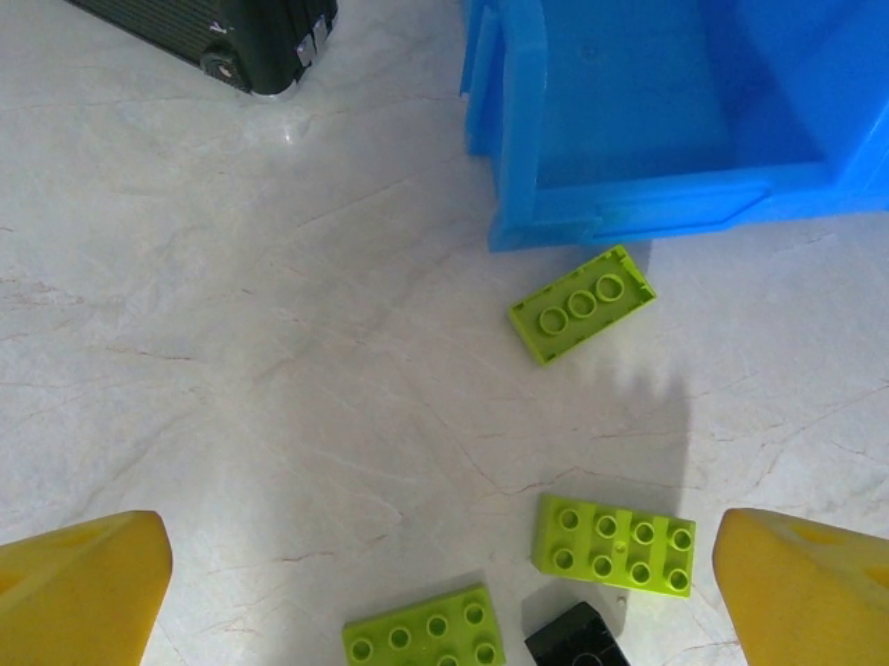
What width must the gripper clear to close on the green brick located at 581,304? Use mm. It's about 31 mm across.
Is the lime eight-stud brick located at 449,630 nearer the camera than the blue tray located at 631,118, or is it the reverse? The lime eight-stud brick is in front.
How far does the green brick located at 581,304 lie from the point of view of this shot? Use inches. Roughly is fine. That's 10 in.
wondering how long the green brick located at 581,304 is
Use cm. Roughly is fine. Best guess, 6 cm.
